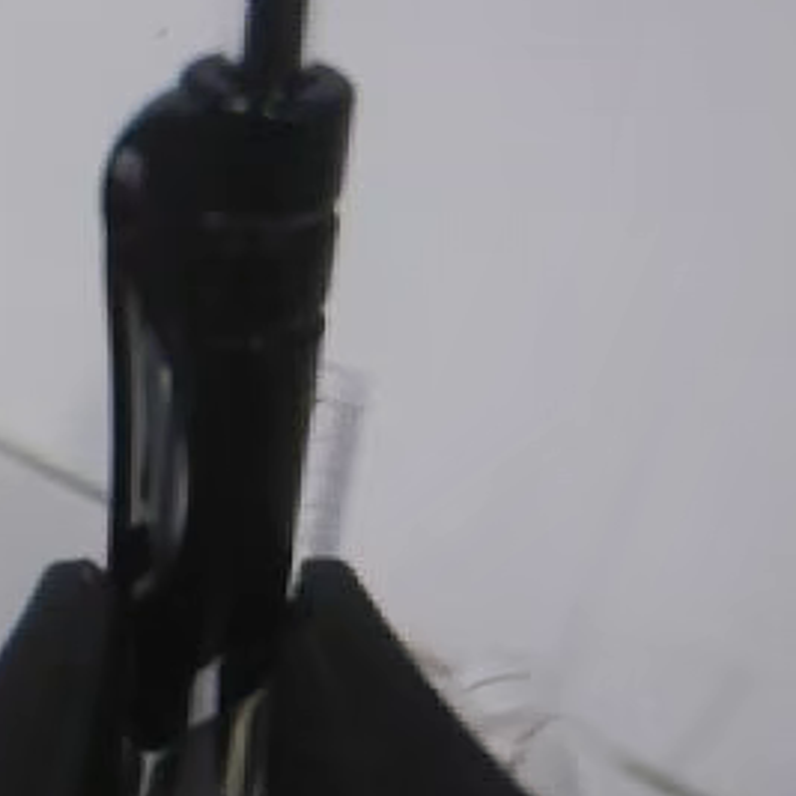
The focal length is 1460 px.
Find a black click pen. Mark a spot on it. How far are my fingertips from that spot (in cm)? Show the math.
Where the fingertips would meet: at (189, 606), depth ≈ 12.1 cm
Black click pen: at (228, 168), depth ≈ 9.1 cm
Forward = object depth - fingertip depth = 9.1 - 12.1 = -3.0 cm
Right of the fingertips ≈ 0.3 cm
Down from the fingertips ≈ -3.4 cm
Total distance = √(forward² + right² + down²) = √((-3.0)² + 0.3² + (-3.4)²) = 4.5 cm
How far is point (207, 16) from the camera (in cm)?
49.8
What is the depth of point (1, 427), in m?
0.37
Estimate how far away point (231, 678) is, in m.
0.11
